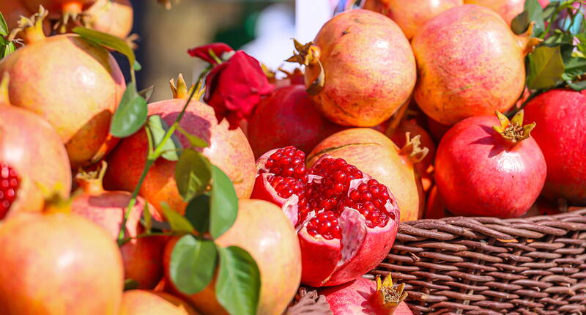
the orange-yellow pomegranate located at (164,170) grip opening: 4 inches.
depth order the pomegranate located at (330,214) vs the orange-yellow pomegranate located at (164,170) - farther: The pomegranate.
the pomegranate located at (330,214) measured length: 5 inches.
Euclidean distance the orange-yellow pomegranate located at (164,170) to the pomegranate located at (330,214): 6 inches.
